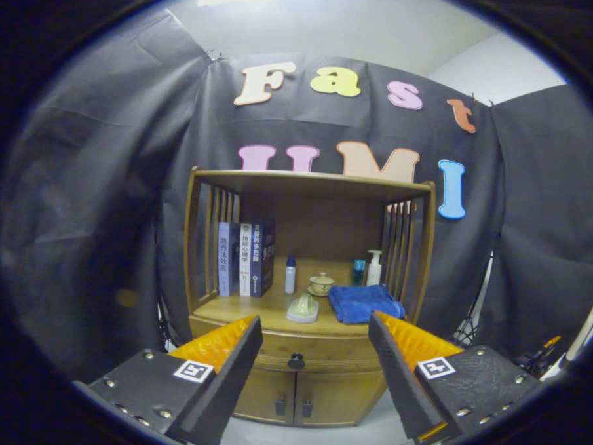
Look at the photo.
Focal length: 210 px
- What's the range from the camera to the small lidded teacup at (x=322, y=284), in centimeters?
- Around 64.0 centimeters.
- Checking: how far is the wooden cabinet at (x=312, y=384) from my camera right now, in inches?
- Looks like 15.7 inches.
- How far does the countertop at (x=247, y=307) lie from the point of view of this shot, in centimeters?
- About 52.7 centimeters.
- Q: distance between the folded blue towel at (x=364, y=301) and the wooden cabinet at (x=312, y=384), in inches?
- roughly 11.8 inches
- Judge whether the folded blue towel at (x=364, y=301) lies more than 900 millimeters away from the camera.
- No
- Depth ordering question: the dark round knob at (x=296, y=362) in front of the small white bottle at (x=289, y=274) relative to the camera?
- Yes
